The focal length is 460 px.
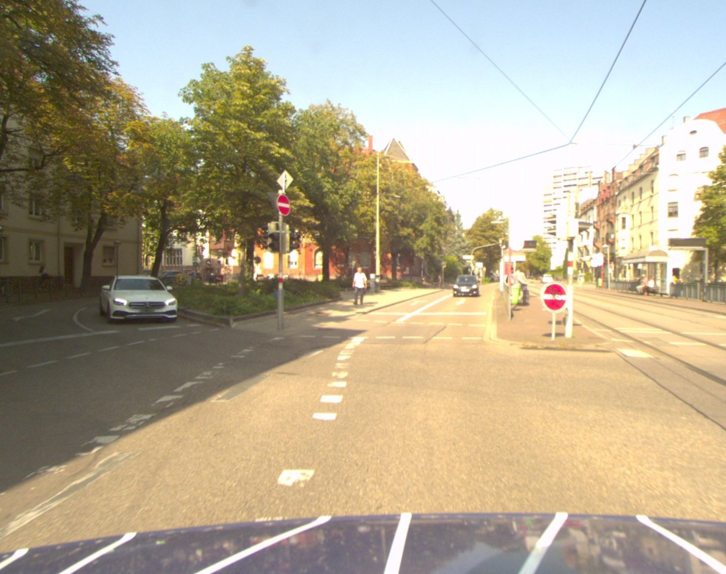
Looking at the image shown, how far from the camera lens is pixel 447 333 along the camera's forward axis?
12073mm

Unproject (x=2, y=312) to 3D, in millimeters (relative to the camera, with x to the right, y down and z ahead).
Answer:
(-14163, 993, 19874)

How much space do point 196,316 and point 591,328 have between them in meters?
12.5

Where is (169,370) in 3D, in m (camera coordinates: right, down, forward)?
(-3.26, 1.43, 8.29)

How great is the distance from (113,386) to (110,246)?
36.2 meters

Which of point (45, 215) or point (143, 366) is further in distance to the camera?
point (45, 215)

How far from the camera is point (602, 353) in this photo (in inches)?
328

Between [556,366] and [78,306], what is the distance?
22.0m

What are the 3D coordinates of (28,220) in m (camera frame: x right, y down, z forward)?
(-21.35, -4.30, 32.11)

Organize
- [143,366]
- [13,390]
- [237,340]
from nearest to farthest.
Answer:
[13,390], [143,366], [237,340]

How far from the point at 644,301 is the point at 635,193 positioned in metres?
49.9

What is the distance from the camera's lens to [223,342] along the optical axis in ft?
38.5

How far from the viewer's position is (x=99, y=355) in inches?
392

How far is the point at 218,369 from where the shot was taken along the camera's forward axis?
8390 millimetres

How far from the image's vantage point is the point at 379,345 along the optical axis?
10831 mm

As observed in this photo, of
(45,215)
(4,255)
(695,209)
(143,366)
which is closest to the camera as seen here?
(143,366)

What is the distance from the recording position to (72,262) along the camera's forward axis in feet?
121

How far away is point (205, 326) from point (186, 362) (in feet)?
19.8

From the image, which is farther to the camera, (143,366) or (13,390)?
(143,366)

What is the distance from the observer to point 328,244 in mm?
33465

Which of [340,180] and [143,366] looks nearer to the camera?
[143,366]

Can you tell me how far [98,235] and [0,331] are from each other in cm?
1989

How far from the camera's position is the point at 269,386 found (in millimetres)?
6989
